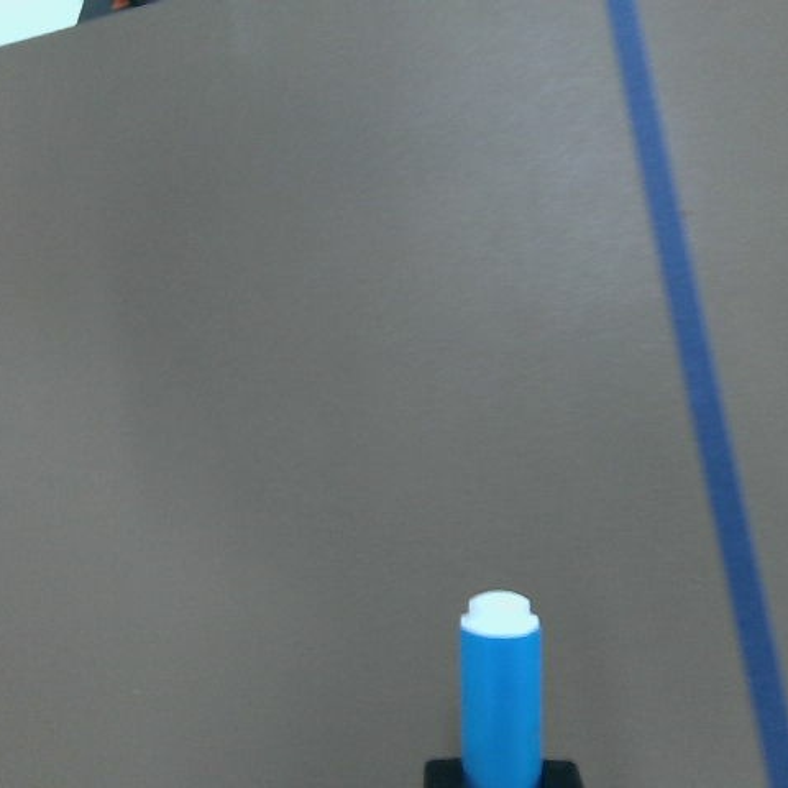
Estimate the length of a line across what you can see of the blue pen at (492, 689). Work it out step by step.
Real size ≈ 1.5 cm
Opposite edges: (463, 689), (540, 689)
Size in pixels = 540 - 463 = 77 px
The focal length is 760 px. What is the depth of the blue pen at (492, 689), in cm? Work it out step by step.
Depth = focal length · real size / size in pixels = 760 · 1.5 / 77 = 14.8 cm
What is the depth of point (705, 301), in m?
0.268
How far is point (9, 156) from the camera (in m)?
0.317
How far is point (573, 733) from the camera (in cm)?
24.3
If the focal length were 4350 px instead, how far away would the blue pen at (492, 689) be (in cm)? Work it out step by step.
Depth = focal length · real size / size in pixels = 4350 · 1.5 / 77 = 84.7 cm
